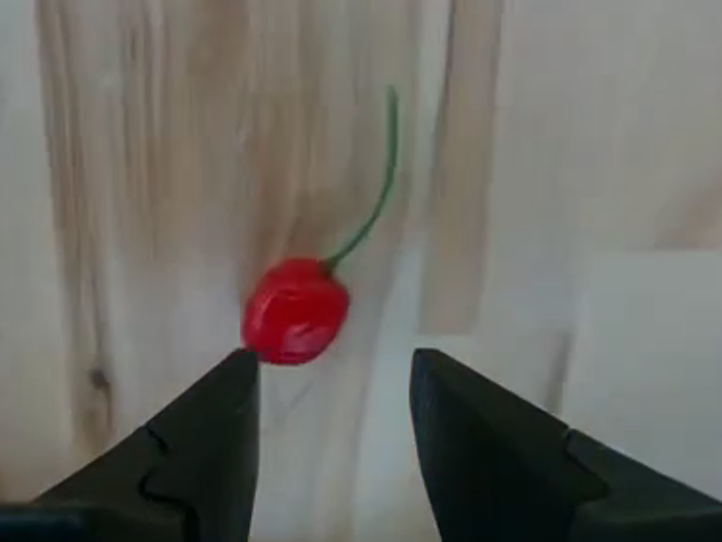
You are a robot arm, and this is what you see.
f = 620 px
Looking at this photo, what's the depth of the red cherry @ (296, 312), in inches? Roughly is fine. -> It's about 5 inches away.
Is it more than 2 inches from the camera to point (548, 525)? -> yes
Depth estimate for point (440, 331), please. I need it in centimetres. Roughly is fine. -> About 16 centimetres.
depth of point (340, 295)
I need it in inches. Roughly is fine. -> I'd say 6 inches.
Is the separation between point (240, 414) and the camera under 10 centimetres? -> yes
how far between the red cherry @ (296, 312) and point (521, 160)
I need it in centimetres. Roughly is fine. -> The distance is about 7 centimetres.
